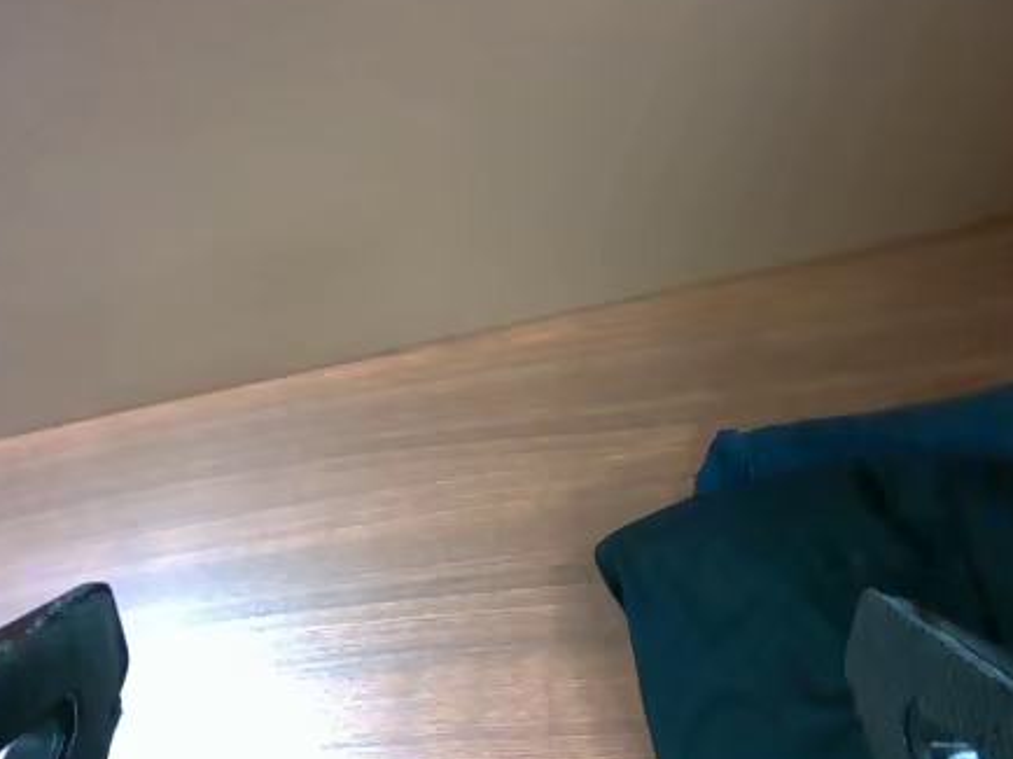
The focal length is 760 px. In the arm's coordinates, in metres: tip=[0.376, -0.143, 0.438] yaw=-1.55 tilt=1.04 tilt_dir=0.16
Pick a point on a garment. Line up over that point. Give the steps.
Garment: at (1011, 540)
Where the gripper would land: below the image
Gap right in the image: about 0.194 m
Gap up in the image: about 0.115 m
Image right, in the arm's axes = (cos(yaw), sin(yaw)) = (cos(-1.55), sin(-1.55)) = (0.021, -1.000)
Image up, in the arm's axes = (-sin(yaw), cos(yaw)) = (1.000, 0.021)
Move = gap right * image right + gap up * image up = 0.194 * (0.021, -1.000) + 0.115 * (1.000, 0.021) = (0.119, -0.192) m
New position = tip + move = (0.376, -0.143) + (0.119, -0.192) = (0.495, -0.335) m
Distance to move = sqrt(0.119^2 + (-0.192)^2) = 0.226 m
Lined up to begin with (within 0.02 m)? 0.226 >= 0.02, so no
